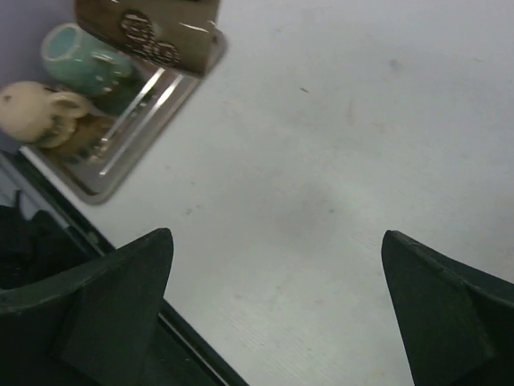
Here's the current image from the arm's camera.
The gripper must shift which way to line up with the brown mug located at (167, 30), left or right? Left
Determine if the end effector, advanced 0.09 metres along its pointing direction, would still be short of the brown mug located at (167, 30). Answer yes or no. Yes
